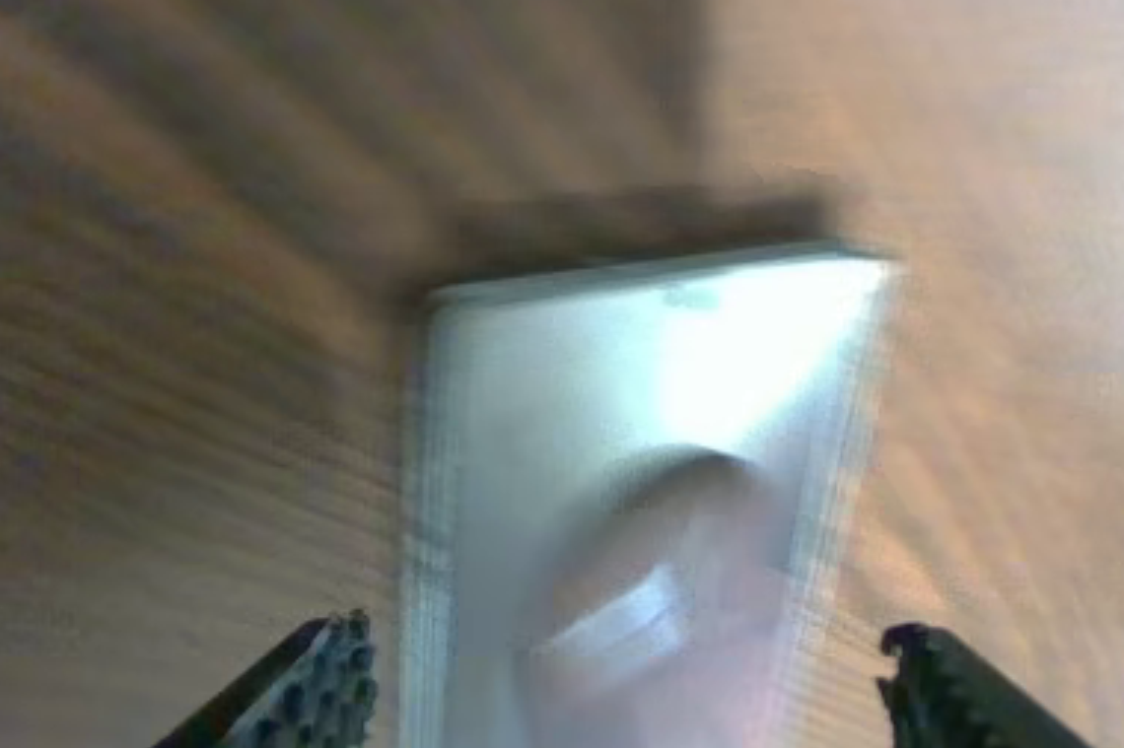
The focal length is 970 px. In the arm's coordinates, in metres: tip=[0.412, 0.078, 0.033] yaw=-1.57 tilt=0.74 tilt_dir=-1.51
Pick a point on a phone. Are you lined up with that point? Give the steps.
Phone: pixel (634, 518)
Spot straight below the gripper: (423, 495)
Error right in the image ≈ 0.035 m
Error up in the image ≈ -0.019 m
Image right, in the arm's axes = (cos(yaw), sin(yaw)) = (cos(-1.57), sin(-1.57)) = (0.001, -1.000)
Image up, in the arm's axes = (-sin(yaw), cos(yaw)) = (1.000, 0.001)
Move = error right × image right + error up × image up = 0.035 × (0.001, -1.000) + (-0.019) × (1.000, 0.001) = (-0.019, -0.035) m
New position = tip + move = (0.412, 0.078) + (-0.019, -0.035) = (0.393, 0.043) m
Distance to move = √((-0.019)² + (-0.035)²) = 0.040 m
Lined up (within 0.02 m)? 0.040 ≥ 0.02, so no
